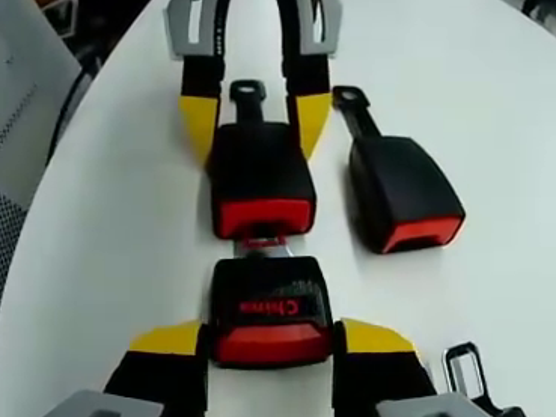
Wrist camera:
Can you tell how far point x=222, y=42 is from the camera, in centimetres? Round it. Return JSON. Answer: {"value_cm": 16}
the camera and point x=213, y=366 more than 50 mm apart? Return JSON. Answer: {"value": true}
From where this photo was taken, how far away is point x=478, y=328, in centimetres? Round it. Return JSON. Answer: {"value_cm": 14}
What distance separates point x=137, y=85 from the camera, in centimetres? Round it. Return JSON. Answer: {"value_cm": 25}
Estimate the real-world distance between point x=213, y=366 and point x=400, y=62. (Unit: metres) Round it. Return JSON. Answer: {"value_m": 0.34}
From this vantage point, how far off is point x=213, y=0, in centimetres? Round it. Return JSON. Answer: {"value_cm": 14}
